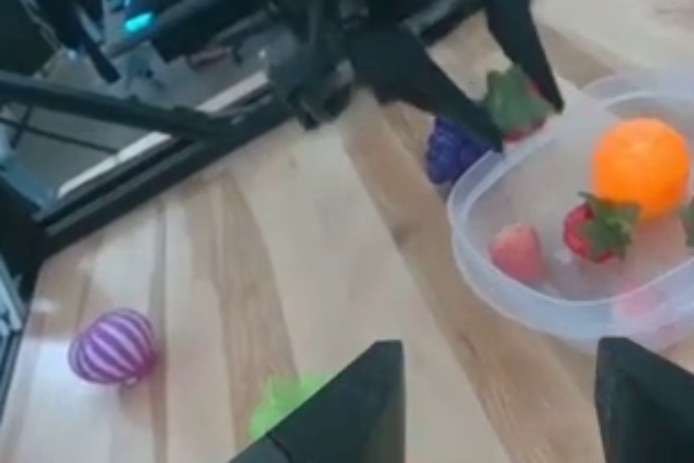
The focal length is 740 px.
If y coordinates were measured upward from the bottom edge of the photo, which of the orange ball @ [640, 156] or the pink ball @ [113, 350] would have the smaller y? the pink ball
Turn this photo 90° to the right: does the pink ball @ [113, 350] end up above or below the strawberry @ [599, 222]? above
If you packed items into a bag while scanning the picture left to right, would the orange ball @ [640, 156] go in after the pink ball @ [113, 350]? yes
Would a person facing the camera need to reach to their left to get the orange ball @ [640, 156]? yes
